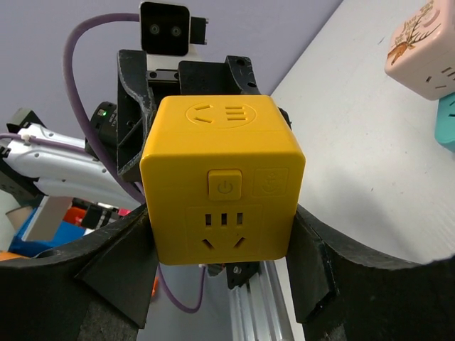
the yellow plug near 223,160 width across = 2.3 in
the blue plug near 444,131 distance from the yellow plug near 223,160 = 8.9 in
